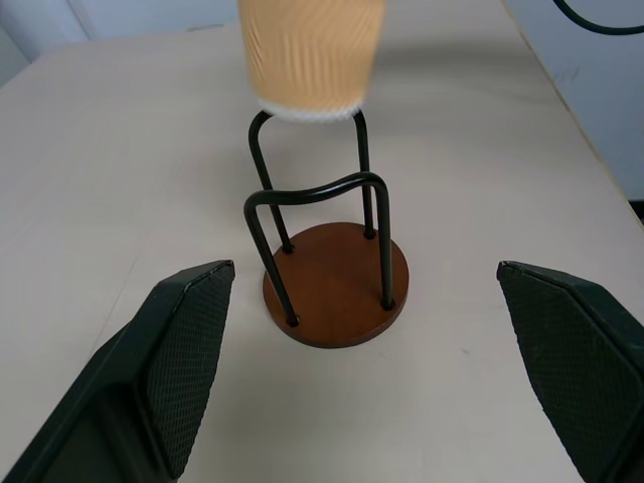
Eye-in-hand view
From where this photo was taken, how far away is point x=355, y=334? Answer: That's 243 mm.
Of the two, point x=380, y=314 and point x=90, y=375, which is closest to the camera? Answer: Going with point x=90, y=375.
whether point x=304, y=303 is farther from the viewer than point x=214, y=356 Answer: Yes
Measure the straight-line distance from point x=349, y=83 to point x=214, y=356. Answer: Looks like 142 mm.
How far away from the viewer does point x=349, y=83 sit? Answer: Around 183 mm.
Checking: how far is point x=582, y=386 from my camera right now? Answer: Estimated at 70 mm.
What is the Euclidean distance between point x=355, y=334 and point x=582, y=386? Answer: They're about 177 mm apart.
